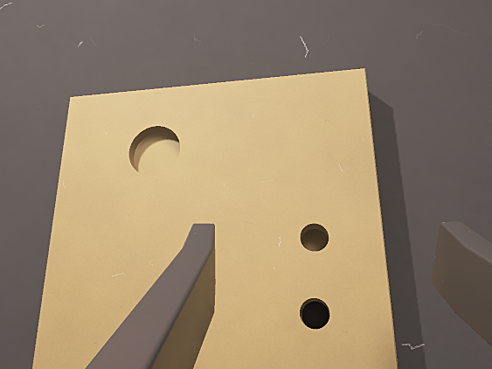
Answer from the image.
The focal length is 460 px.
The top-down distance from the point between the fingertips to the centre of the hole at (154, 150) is 100 millimeters.
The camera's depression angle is 70 deg.
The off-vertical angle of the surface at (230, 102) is 90 deg.
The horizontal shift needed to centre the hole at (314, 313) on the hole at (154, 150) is 106 millimeters.
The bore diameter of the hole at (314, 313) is 12 millimeters.
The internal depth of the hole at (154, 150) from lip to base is 6 millimeters.
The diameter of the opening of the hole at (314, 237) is 12 millimeters.
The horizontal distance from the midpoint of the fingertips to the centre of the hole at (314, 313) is 17 millimeters.
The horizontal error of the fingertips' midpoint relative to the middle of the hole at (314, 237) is 16 millimeters.
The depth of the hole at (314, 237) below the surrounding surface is 11 millimeters.
